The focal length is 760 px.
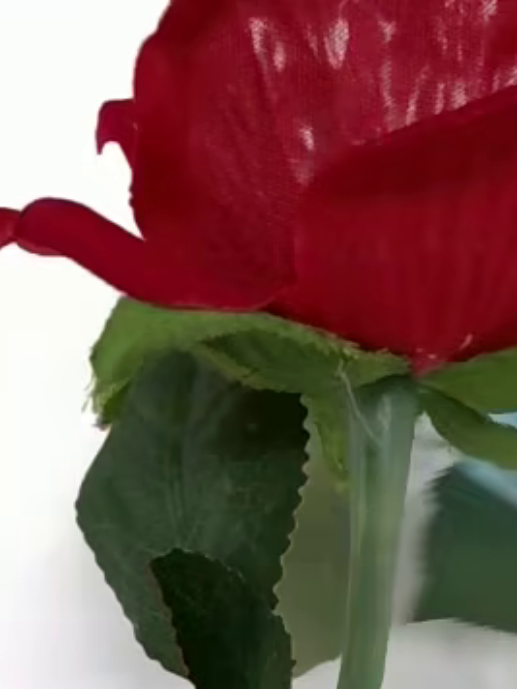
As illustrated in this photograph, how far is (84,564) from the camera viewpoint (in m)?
0.28

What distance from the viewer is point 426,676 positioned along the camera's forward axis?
0.31 meters

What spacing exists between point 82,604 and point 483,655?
17.1 cm

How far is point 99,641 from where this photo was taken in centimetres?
28.3

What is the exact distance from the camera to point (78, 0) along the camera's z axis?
0.922 feet

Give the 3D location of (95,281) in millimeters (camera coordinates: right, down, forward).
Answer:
(-59, -23, 283)

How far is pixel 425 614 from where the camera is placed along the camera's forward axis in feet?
1.02

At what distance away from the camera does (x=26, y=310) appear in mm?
277

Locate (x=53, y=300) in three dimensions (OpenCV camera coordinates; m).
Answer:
(-0.074, -0.015, 0.279)

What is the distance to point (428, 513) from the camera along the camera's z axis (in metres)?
0.31

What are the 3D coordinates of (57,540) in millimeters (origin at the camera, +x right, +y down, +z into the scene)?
(-74, 73, 280)

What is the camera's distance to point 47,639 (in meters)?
0.28

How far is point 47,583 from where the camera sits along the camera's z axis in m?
0.28

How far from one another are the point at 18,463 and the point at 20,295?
61 mm

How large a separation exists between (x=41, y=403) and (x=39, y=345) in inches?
0.83
